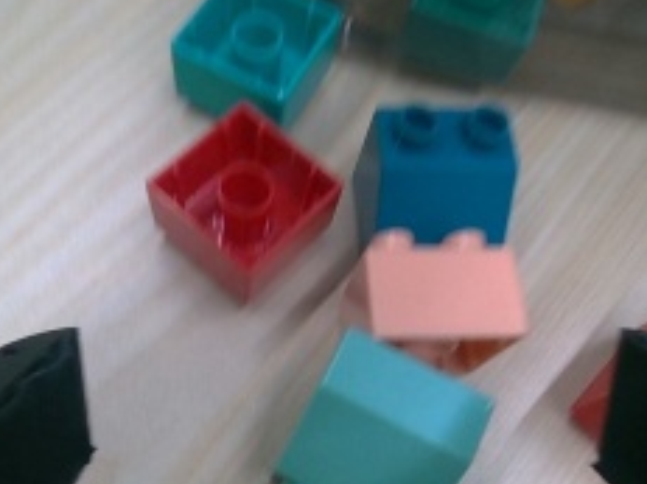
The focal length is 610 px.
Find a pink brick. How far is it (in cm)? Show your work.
Location: (443, 289)
Opposite edges: (365, 254), (524, 331)
Size in the image = sqrt((524 - 365)^2 + (331 - 254)^2) = 177 px
Real size ≈ 3.5 cm
Distance from the camera = focal length * real size / size in the image = 610 * 3.5 / 177 = 12.1 cm
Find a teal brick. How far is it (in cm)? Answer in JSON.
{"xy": [256, 48], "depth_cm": 15.8}
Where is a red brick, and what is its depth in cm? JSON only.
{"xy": [245, 200], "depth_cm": 14.4}
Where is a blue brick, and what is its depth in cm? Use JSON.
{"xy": [435, 172], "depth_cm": 13.6}
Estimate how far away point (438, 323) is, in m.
0.121
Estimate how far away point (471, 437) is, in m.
0.115
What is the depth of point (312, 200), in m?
0.145
